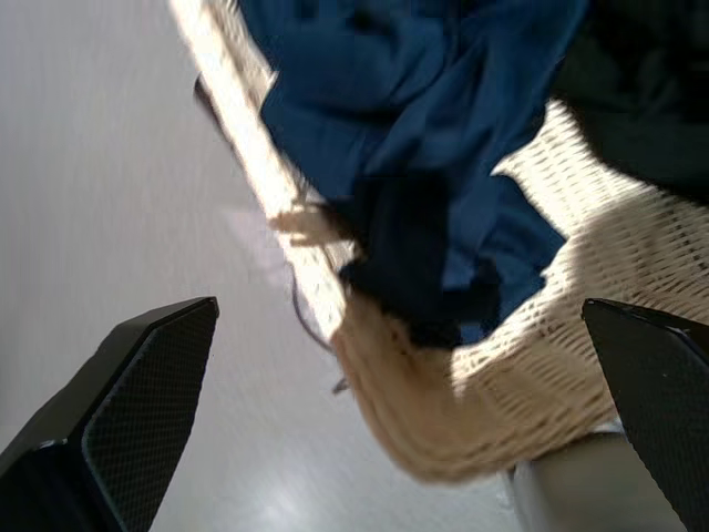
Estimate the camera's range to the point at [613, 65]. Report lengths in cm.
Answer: 25.3
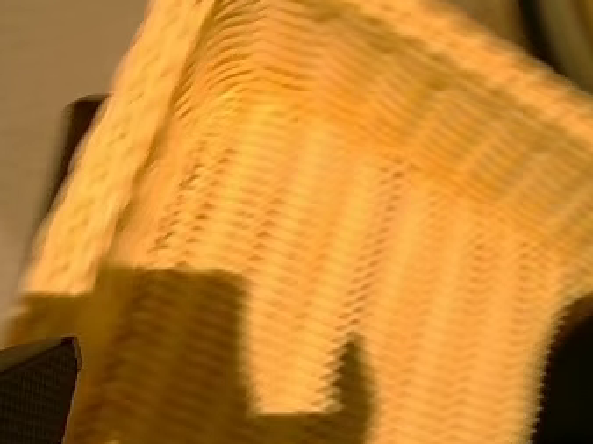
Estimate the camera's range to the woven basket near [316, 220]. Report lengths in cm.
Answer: 27.3
